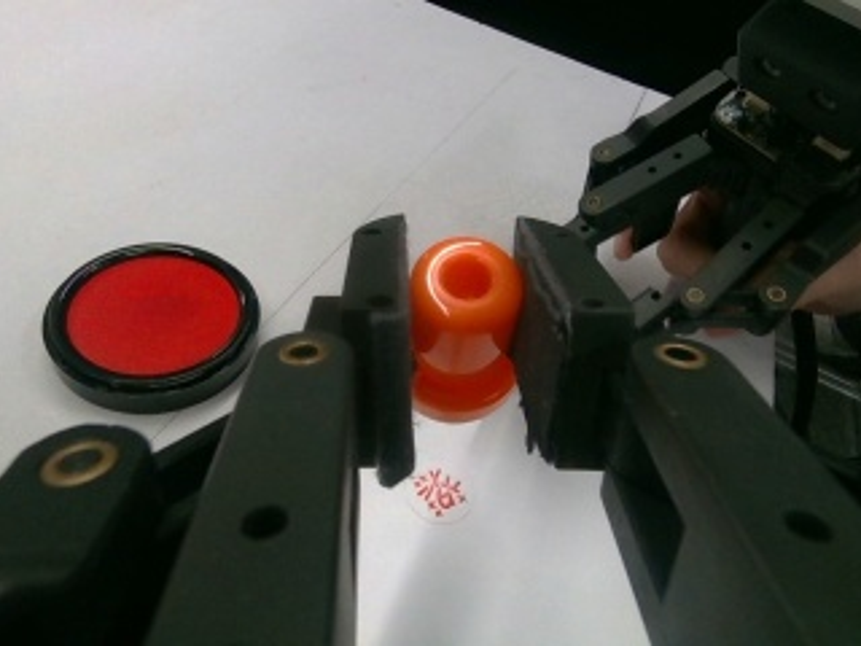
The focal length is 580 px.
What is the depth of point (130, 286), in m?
0.203
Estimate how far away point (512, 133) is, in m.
0.365
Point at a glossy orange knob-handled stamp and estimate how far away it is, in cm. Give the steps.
Position in the image: (464, 273)
Edge pixels: (465, 238), (465, 421)
Size in pixels = 421 - 238 = 183 px
True size ≈ 3.3 cm
Depth = focal length · true size / size in pixels = 580 · 3.3 / 183 = 10.5 cm
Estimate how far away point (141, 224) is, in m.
0.241
